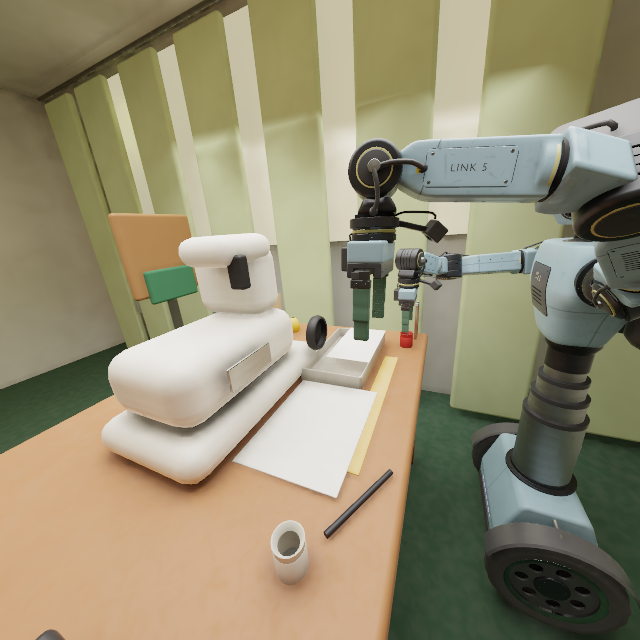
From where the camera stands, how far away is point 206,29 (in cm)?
157.7

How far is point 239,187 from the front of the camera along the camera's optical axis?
72.16 inches

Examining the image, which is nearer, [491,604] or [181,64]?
[491,604]

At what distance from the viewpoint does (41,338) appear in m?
2.793

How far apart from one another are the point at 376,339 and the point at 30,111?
13.432ft

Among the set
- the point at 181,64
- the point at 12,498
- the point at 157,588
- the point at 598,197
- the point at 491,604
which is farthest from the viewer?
the point at 181,64

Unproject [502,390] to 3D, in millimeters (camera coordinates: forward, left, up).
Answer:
(1562, -1090, -421)

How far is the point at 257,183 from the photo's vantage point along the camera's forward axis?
6.579 feet

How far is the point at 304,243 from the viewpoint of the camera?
5.811ft

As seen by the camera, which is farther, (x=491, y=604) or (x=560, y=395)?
(x=491, y=604)

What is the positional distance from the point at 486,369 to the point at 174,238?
210.3cm

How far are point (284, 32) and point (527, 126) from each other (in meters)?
1.340

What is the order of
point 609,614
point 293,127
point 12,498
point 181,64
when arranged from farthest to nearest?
point 181,64 → point 293,127 → point 609,614 → point 12,498

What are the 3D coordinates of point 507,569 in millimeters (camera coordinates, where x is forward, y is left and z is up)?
(816, -585, -779)

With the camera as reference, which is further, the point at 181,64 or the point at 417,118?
the point at 181,64

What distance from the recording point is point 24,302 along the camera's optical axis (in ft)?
8.726

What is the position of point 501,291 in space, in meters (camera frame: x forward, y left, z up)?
(1.400, -0.972, 0.153)

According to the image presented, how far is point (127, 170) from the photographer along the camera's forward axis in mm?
2227

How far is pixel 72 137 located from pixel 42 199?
86.1 cm

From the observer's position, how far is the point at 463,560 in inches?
39.42

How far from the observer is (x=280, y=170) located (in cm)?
167.4

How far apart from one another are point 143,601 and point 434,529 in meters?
1.144

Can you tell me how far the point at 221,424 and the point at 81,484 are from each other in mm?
326
